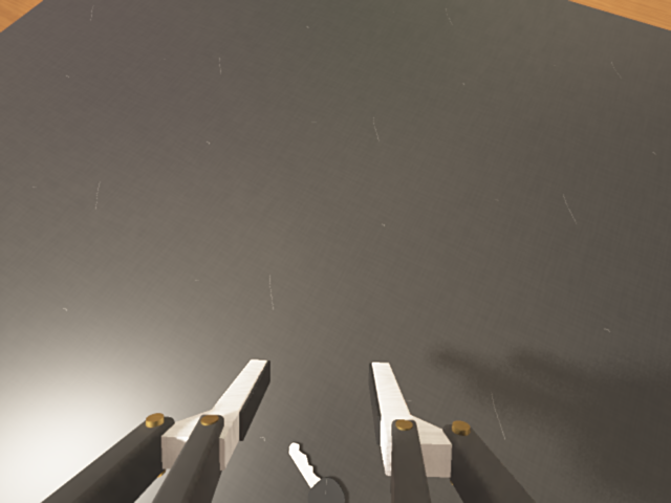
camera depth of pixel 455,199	12.0 in.
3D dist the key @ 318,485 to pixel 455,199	9.1 in.
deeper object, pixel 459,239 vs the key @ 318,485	Pixel 459,239.
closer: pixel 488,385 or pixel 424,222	Pixel 488,385.
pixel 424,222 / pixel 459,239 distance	1.2 in.
